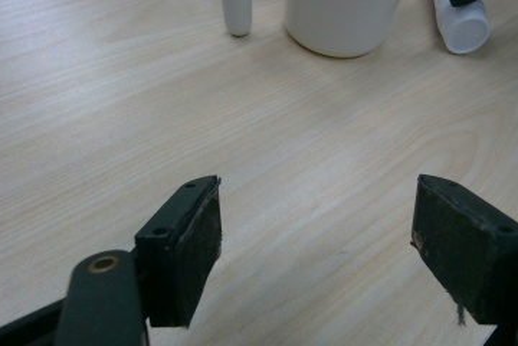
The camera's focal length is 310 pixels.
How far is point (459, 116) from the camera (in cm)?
18.5
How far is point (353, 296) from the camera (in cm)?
12.2
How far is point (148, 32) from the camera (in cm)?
19.8
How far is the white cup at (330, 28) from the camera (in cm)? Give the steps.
Real size: about 6.3 cm
Edge pixels: (288, 28), (387, 28)
Apparent size = 387 - 288 = 99 px
Distance = focal length * real size / apparent size = 310 * 6.3 / 99 = 19.7 cm
